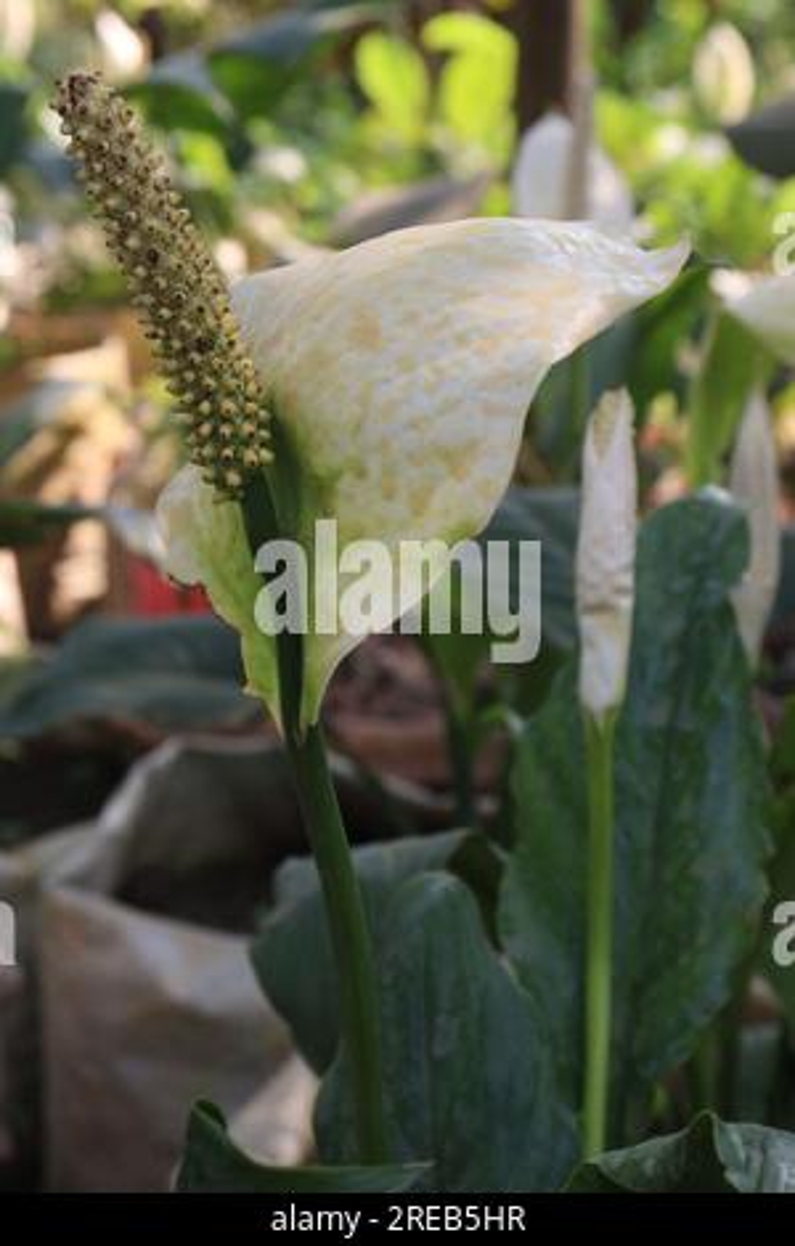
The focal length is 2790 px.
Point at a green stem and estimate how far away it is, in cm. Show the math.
Position in the image: (332, 870)
Edge pixels: (258, 478), (385, 1157)
Span in the image = sqrt((385 - 258)^2 + (1157 - 478)^2) = 691 px
True span: about 16.3 cm
Distance from the camera = focal length * true span / span in the image = 2790 * 16.3 / 691 = 65.8 cm
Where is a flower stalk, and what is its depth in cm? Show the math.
Position in the image: (229, 473)
Edge pixels: (94, 75), (380, 1157)
Span in the image = sqrt((380 - 94)^2 + (1157 - 75)^2) = 1119 px
True span: about 23.9 cm
Distance from the camera = focal length * true span / span in the image = 2790 * 23.9 / 1119 = 59.6 cm
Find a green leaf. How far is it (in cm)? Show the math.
Position in the image: (655, 815)
Edge pixels: (576, 1101), (708, 491)
Span in the image = sqrt((708 - 576)^2 + (1101 - 491)^2) = 624 px
True span: about 18.5 cm
Distance from the camera = focal length * true span / span in the image = 2790 * 18.5 / 624 = 82.7 cm
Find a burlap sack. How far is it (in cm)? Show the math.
Position in the image: (162, 963)
Edge pixels: (99, 1186), (215, 740)
Span in the image = sqrt((215 - 99)^2 + (1186 - 740)^2) = 461 px
True span: about 21.3 cm
Distance from the camera = focal length * true span / span in the image = 2790 * 21.3 / 461 = 128.9 cm
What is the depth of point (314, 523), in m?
0.616
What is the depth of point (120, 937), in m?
1.249
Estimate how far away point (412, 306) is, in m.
0.606
